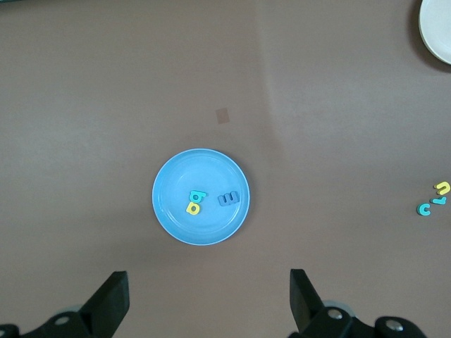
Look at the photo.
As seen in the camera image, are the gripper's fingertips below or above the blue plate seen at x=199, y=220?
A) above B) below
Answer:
B
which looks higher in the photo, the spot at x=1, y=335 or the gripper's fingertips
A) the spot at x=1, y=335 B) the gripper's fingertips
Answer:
B
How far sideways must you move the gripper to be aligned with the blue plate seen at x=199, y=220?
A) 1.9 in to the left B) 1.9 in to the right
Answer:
A
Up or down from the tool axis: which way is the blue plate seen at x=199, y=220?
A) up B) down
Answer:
B
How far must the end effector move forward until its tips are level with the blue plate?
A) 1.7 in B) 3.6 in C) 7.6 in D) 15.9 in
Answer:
D
